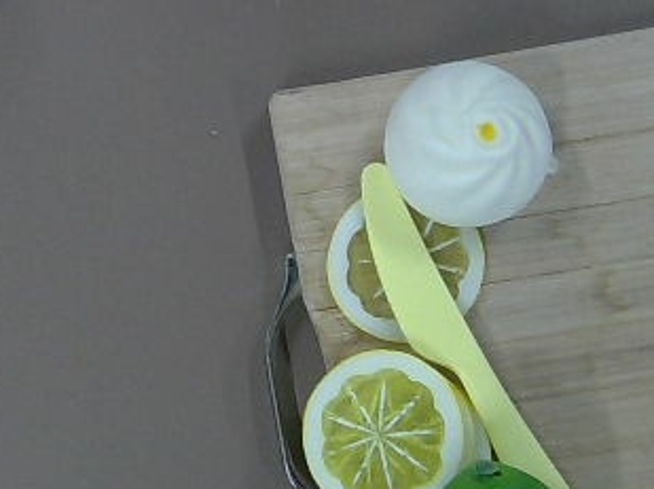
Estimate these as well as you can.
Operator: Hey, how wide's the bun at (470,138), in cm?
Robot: 5.8 cm
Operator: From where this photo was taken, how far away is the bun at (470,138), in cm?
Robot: 33.2 cm
